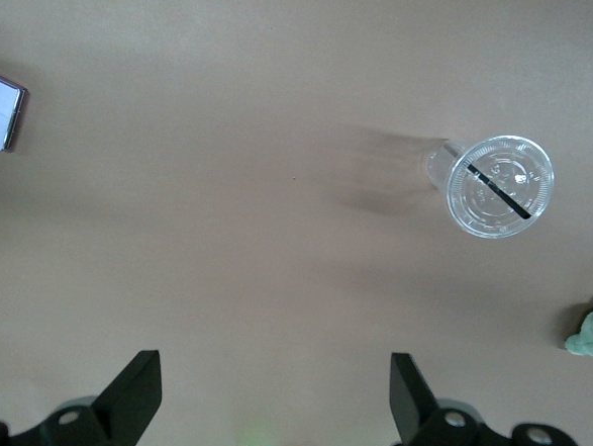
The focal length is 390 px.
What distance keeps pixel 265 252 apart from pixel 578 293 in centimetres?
44.8

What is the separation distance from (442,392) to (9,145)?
0.703 meters

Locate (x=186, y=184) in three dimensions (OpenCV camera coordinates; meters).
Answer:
(-0.143, -0.050, 0.511)

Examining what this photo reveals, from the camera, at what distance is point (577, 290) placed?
0.541m

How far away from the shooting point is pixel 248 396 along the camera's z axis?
614 millimetres

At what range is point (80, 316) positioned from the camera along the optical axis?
22.74 inches

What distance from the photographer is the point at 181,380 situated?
0.608 m

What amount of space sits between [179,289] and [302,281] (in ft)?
0.576

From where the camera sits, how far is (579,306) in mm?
548

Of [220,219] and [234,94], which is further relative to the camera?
[220,219]

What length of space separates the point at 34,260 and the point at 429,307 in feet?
1.844

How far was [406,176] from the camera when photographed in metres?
0.499

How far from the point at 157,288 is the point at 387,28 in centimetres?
45.4

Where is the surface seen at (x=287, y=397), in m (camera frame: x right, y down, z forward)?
(-0.014, 0.274, 0.613)

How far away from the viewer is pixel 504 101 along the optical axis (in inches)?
18.40

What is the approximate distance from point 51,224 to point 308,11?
0.433 metres

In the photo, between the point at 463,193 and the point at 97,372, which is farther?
the point at 97,372

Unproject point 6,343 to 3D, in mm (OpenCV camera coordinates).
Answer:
(-438, 182, 596)

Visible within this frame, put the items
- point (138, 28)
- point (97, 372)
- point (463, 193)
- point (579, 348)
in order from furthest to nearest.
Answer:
1. point (97, 372)
2. point (579, 348)
3. point (138, 28)
4. point (463, 193)

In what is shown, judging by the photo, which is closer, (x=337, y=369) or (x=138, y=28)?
(x=138, y=28)

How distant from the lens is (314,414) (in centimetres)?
62.1

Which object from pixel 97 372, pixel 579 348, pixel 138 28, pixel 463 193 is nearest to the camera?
pixel 463 193

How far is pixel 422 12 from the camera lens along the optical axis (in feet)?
1.446
